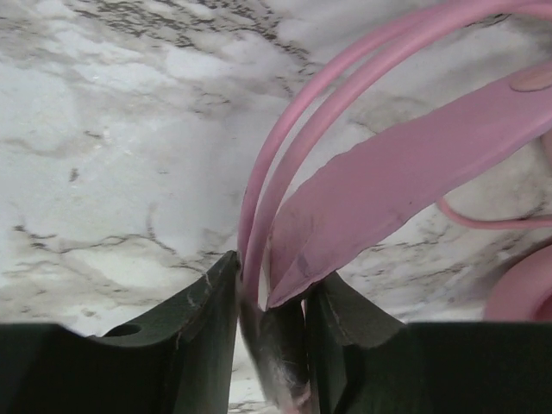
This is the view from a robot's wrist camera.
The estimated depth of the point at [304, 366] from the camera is 4.7 inches.
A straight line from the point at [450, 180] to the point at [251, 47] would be 3.5 inches long.
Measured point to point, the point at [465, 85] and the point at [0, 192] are 7.7 inches apart.
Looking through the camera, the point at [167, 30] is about 5.2 inches away.
